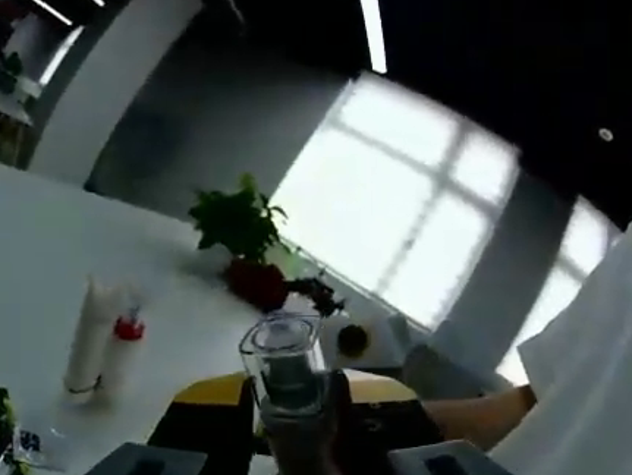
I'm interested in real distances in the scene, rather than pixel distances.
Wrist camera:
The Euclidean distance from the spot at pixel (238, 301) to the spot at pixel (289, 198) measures 1.6 m.
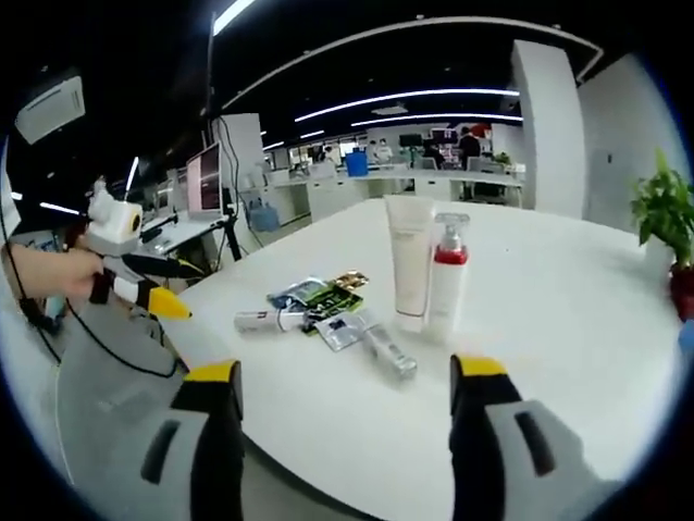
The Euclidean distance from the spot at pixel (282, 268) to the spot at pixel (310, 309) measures 0.2 m.
